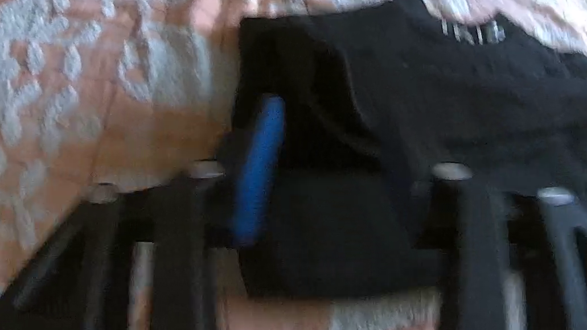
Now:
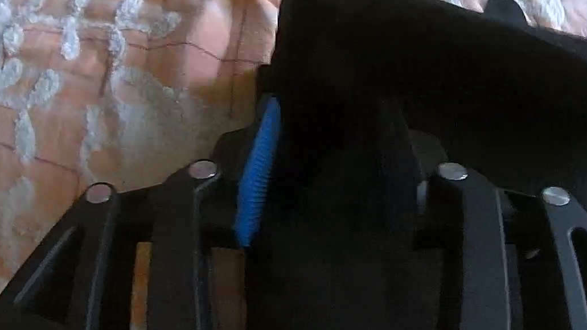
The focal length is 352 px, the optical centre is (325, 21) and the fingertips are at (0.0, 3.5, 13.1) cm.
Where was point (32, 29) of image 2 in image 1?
out of view
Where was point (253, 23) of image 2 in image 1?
out of view
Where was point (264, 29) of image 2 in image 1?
[244, 2]
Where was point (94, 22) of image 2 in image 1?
out of view
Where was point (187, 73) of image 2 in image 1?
[196, 24]
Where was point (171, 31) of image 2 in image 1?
[182, 2]
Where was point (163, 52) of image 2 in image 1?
[178, 14]
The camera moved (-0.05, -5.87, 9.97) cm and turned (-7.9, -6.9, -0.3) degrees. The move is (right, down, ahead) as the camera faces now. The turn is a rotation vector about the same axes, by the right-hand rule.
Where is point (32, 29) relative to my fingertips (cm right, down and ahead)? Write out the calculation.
Same point in image 1: out of view, so can't triangulate
Depth by eye: about 15.9 cm
Right of the camera: about -17.8 cm
Down from the camera: about 0.5 cm
From the fingertips = (right, down, depth) - fingertips = (-17.8, 0.5, 15.9) - (0.0, 3.5, 13.1) = (-17.8, -3.0, 2.8) cm
Would the fingertips close on that exact spot? no
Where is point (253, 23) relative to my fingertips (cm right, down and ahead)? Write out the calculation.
Same point in image 1: out of view, so can't triangulate
Depth by eye: about 18.5 cm
Right of the camera = (x - centre x) * depth / focal length = (253 - 325) * 18.5 / 352 = -3.8 cm
Down from the camera = (y - centre y) * depth / focal length = (23 - 21) * 18.5 / 352 = 0.1 cm
From the fingertips = (right, down, depth) - fingertips = (-3.8, 0.1, 18.5) - (0.0, 3.5, 13.1) = (-3.8, -3.4, 5.4) cm
Would the fingertips close on that exact spot? no
